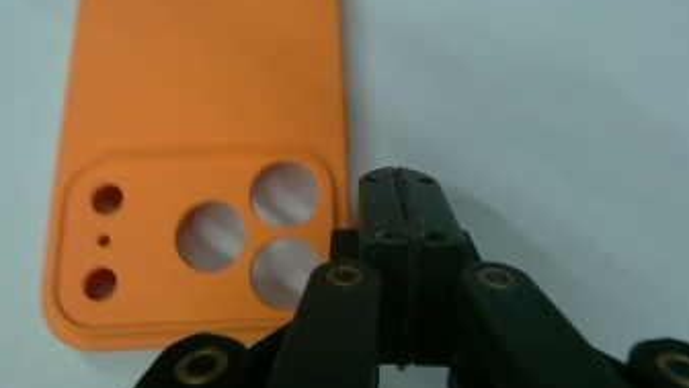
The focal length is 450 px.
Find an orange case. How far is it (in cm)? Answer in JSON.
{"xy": [208, 93], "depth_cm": 12.1}
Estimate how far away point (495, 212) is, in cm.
12.4
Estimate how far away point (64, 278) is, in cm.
10.5
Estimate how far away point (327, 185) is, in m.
0.12
